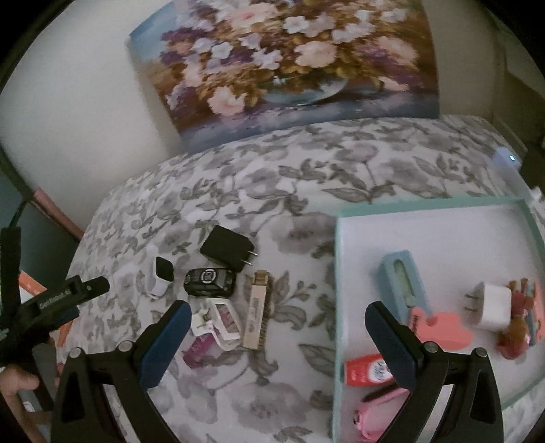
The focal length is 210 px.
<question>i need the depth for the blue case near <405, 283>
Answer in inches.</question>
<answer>6.2 inches.</answer>
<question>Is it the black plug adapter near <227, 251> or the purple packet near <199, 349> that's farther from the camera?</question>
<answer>The black plug adapter.</answer>
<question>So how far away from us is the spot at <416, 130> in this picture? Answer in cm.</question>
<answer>27.7 centimeters.</answer>
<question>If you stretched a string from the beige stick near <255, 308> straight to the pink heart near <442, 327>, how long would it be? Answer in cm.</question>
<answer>17.2 centimeters.</answer>
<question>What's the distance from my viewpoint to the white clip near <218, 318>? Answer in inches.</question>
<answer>7.1 inches.</answer>
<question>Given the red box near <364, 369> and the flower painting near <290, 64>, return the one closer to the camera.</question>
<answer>The red box.</answer>
